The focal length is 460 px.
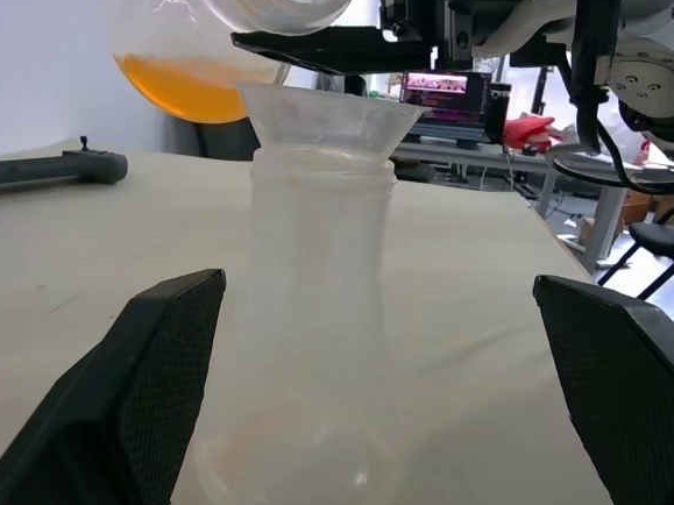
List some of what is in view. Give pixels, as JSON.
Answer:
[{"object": "transparent funnel", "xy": [325, 119]}, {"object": "orange liquid", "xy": [185, 89]}, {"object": "clear bottle", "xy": [312, 327]}]

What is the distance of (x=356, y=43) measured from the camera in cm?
20.7

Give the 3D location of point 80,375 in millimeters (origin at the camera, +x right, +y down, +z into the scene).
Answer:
(-34, 16, 61)

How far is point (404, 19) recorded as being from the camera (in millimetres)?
202

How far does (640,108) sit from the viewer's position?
0.899 ft

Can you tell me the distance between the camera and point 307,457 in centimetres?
19.7

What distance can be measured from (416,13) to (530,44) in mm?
70

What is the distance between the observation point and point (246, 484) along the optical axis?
182 millimetres

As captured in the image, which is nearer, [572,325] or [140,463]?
[140,463]

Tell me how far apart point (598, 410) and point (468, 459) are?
0.480 feet

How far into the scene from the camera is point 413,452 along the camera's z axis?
205mm

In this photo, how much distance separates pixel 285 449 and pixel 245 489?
2.5 centimetres

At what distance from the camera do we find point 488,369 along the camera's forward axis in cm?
27.0

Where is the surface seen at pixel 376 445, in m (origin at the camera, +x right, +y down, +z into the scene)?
(0.018, 0.088, 0.208)

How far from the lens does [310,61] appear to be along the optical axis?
8.09 inches

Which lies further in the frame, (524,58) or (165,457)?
(524,58)

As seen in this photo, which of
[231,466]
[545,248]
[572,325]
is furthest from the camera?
[545,248]
